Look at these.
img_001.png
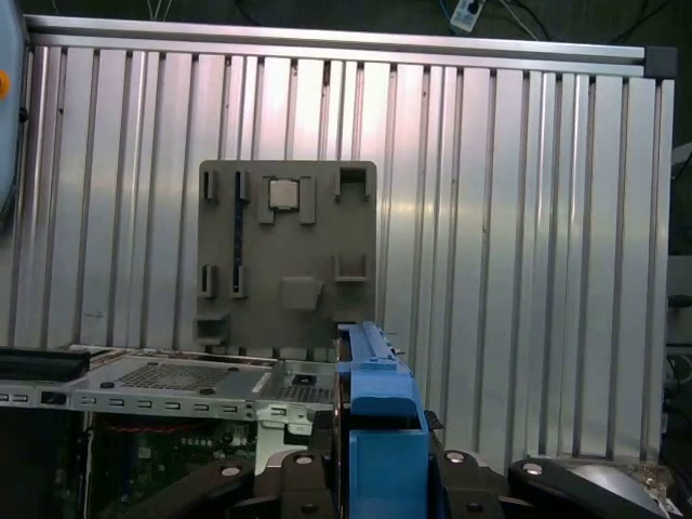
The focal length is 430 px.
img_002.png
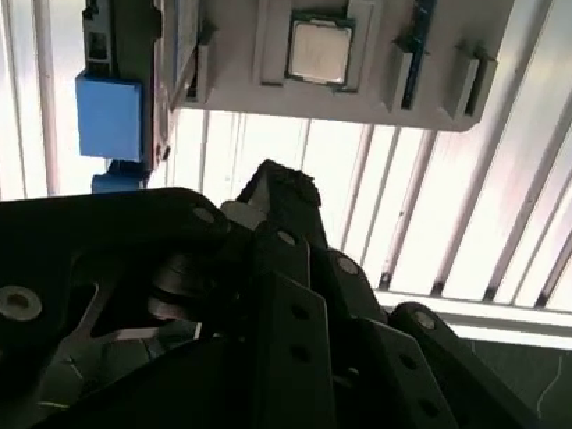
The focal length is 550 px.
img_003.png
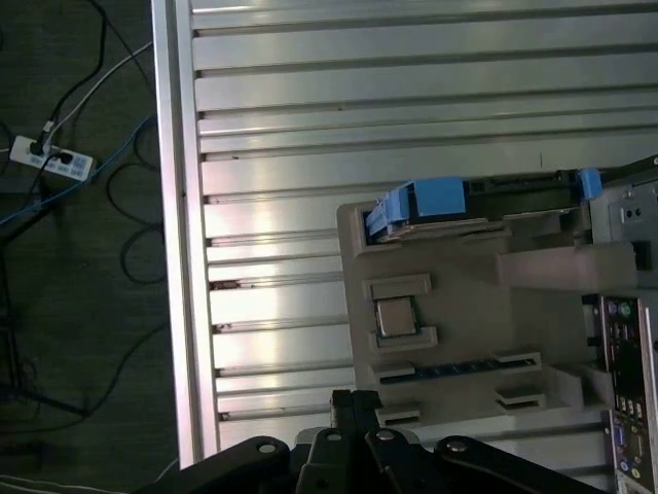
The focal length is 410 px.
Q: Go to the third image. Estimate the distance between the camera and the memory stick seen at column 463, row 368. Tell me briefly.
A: About 354 millimeters from the camera.
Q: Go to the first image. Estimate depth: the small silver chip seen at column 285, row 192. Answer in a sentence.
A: The small silver chip seen at column 285, row 192 sits about 491 millimeters away.
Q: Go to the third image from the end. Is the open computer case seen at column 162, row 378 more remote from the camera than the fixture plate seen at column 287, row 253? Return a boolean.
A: false
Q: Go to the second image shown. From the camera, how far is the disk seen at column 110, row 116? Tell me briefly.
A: Depth: 173 millimeters.
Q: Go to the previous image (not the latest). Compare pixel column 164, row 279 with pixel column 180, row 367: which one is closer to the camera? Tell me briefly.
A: Pixel column 180, row 367 is in front.
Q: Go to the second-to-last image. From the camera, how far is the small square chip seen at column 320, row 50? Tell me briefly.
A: I'd say 308 millimeters.
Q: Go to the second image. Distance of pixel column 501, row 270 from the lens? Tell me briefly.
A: That's 412 millimeters.
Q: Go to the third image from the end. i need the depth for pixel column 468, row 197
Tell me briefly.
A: About 507 millimeters.
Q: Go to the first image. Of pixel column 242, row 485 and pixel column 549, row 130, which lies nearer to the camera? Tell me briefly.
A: Pixel column 242, row 485 is nearer.
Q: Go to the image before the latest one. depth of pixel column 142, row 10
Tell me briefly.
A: It's roughly 163 millimeters from the lens.
